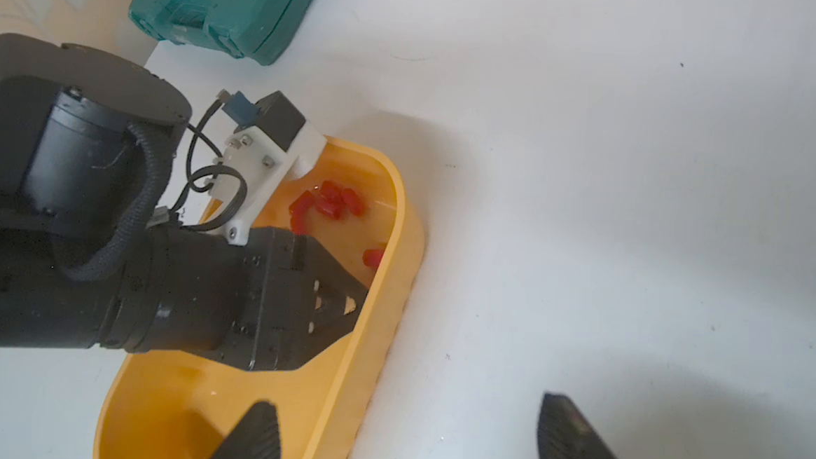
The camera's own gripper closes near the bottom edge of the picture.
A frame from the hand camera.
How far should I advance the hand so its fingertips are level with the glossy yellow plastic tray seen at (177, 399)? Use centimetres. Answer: Close to 17.1 cm.
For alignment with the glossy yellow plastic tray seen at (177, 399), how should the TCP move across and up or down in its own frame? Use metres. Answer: Move the gripper 0.166 m to the left and 0.210 m down.
